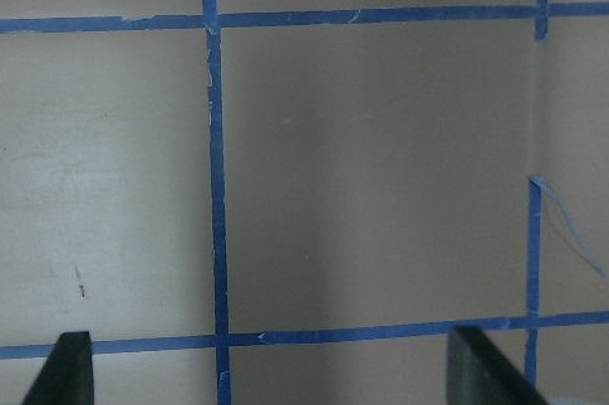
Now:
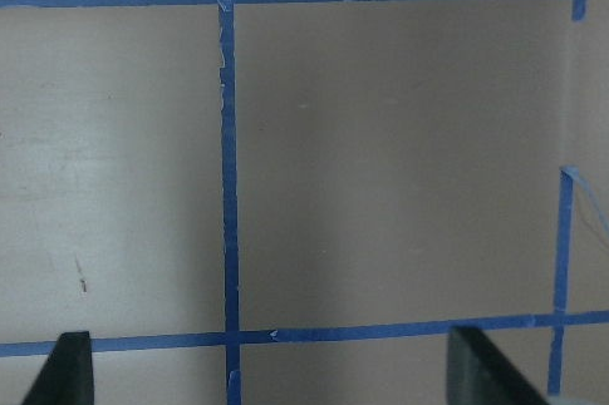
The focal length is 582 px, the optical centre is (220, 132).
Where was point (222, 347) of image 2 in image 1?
[213, 350]
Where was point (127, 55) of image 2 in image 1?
[122, 76]
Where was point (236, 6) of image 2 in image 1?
[223, 30]
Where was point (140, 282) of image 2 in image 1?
[135, 287]
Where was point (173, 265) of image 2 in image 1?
[166, 271]
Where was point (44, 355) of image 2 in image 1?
[45, 357]
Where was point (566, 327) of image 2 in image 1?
[540, 330]
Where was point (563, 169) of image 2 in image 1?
[531, 179]
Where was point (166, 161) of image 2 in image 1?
[159, 173]
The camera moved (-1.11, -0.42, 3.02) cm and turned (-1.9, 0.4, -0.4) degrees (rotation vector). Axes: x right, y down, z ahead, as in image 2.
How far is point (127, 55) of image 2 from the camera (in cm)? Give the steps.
Same point in image 1: (122, 76)
Lens distortion: small
Without the rotation = (122, 76) rotated by (1.9, -0.4, 0.4) degrees = (118, 56)
Shift in x = 118 - 127 = -9 px, too small to triangulate
Estimated depth ~ 38.5 cm
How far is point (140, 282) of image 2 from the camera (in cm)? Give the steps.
Same point in image 1: (135, 287)
Lens distortion: small
Without the rotation = (135, 287) rotated by (1.9, -0.4, 0.4) degrees = (131, 266)
Shift in y = 266 - 282 = -16 px
Pixels from centre = 266 - 132 = 134 px
Depth = (focal length * move down - pixels from centre * move ahead) / shift = (582 * (-0.42) - 134 * 3.02) / (-16) = (-244.44 - 404.68) / (-16) = -649.12 / (-16) = 40.6 cm
